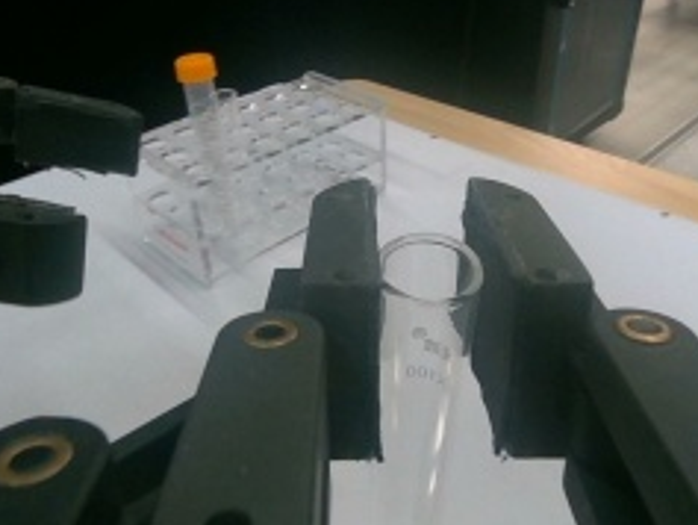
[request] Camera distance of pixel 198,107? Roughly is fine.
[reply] 366 mm
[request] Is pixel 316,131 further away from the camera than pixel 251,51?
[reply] no
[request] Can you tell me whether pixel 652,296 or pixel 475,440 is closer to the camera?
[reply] pixel 475,440
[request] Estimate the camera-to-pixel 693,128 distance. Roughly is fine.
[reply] 2110 mm
